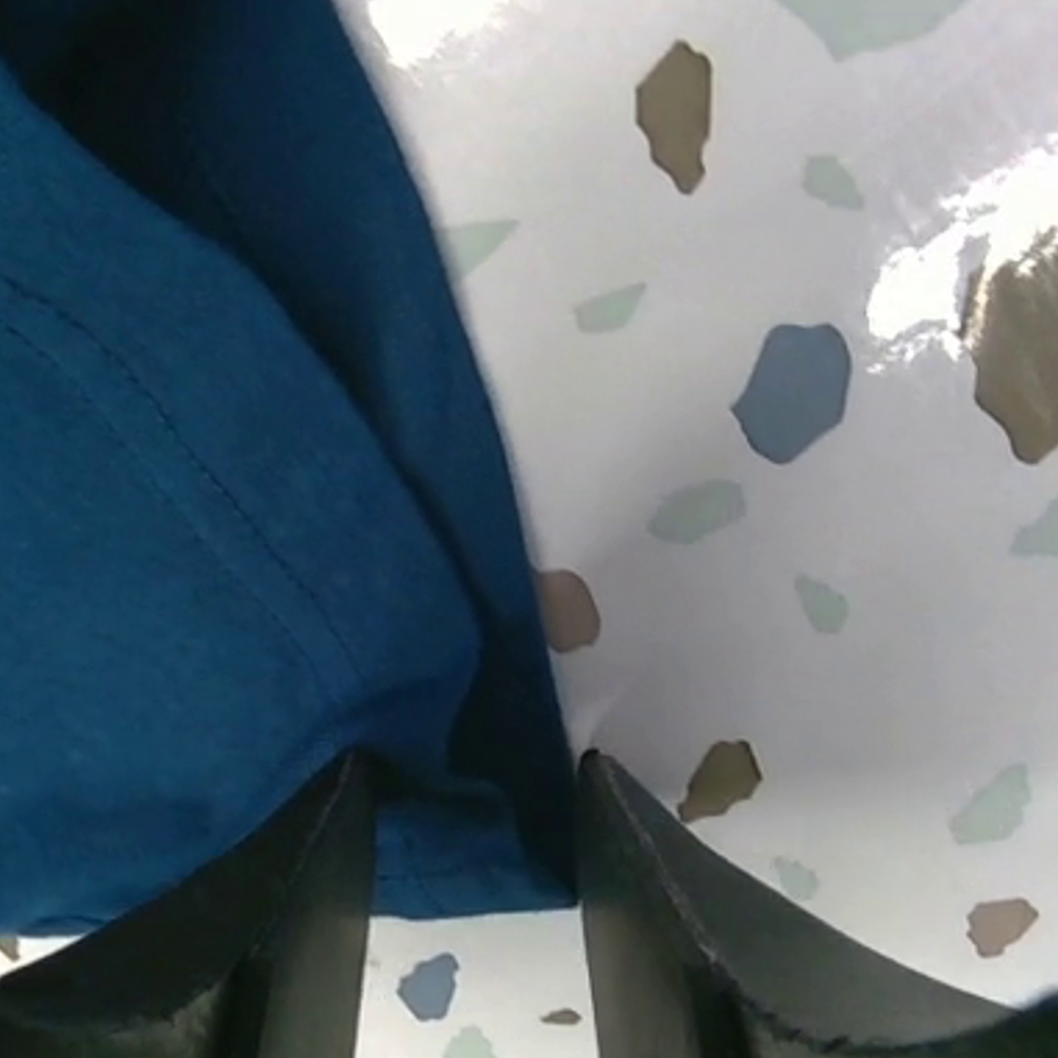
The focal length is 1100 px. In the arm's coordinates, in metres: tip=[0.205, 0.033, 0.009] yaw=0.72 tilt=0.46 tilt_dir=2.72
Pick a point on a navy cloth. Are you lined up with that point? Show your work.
Navy cloth: at (45, 481)
Where the gripper would land: (473, 781)
Error right in the image ≈ -0.051 m
Error up in the image ≈ 0.042 m
Image right, in the arm's axes = (cos(yaw), sin(yaw)) = (cos(0.72), sin(0.72)) = (0.752, 0.659)
Image up, in the arm's axes = (-sin(yaw), cos(yaw)) = (-0.659, 0.752)
Move = error right * image right + error up * image up = -0.051 * (0.752, 0.659) + 0.042 * (-0.659, 0.752) = (-0.066, -0.002) m
Target = tip + move = (0.205, 0.033) + (-0.066, -0.002) = (0.139, 0.031) m
Distance to move = sqrt((-0.066)^2 + (-0.002)^2) = 0.066 m
Lined up (within 0.02 m)? 0.066 >= 0.02, so no
